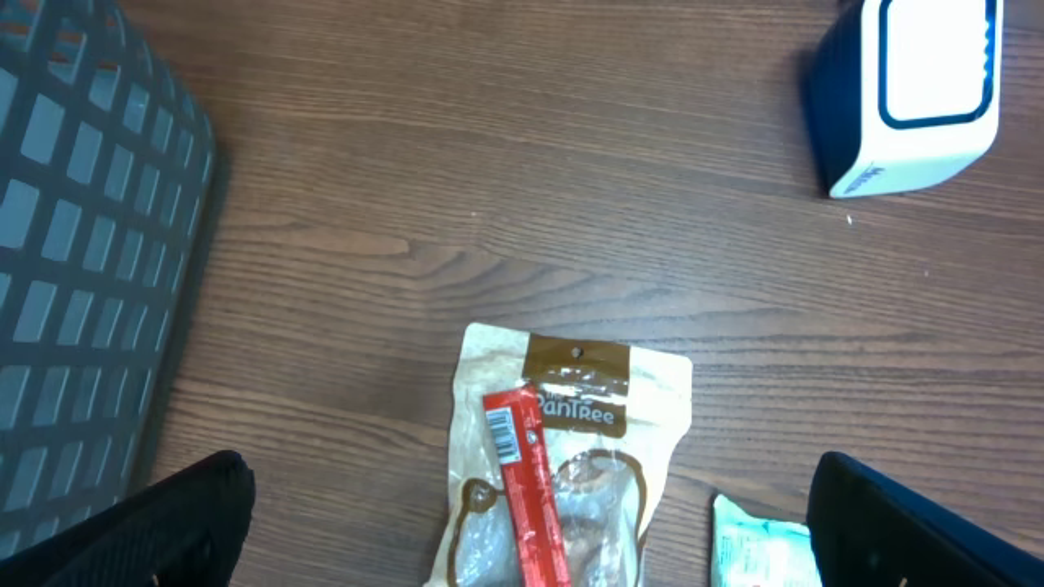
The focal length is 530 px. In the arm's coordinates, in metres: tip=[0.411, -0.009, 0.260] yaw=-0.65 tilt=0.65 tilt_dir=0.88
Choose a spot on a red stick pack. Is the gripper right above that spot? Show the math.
Red stick pack: pixel (513, 406)
Going straight down, the gripper lands at: (510, 425)
Offset right in the image ~ 0.002 m
Offset up in the image ~ 0.011 m
Image right, in the arm's axes = (cos(yaw), sin(yaw)) = (cos(-0.65), sin(-0.65)) = (0.796, -0.605)
Image up, in the arm's axes = (-sin(yaw), cos(yaw)) = (0.605, 0.796)
Move = offset right * image right + offset up * image up = 0.002 * (0.796, -0.605) + 0.011 * (0.605, 0.796) = (0.008, 0.008) m
Goal = tip + move = (0.411, -0.009) + (0.008, 0.008) = (0.419, -0.001) m
Length of the move = sqrt(0.008**2 + 0.008**2) = 0.011 m
Lined up (within 0.02 m)? 0.011 < 0.02, so yes
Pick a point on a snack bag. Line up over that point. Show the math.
Snack bag: pixel (614, 388)
Going straight down, the gripper lands at: (510, 425)
Offset right in the image ~ 0.067 m
Offset up in the image ~ 0.023 m
Image right, in the arm's axes = (cos(yaw), sin(yaw)) = (cos(-0.65), sin(-0.65)) = (0.796, -0.605)
Image up, in the arm's axes = (-sin(yaw), cos(yaw)) = (0.605, 0.796)
Move = offset right * image right + offset up * image up = 0.067 * (0.796, -0.605) + 0.023 * (0.605, 0.796) = (0.067, -0.022) m
Goal = tip + move = (0.411, -0.009) + (0.067, -0.022) = (0.478, -0.031) m
Length of the move = sqrt(0.067**2 + (-0.022)**2) = 0.071 m
Already lined up (within 0.02 m)? 0.071 >= 0.02, so no
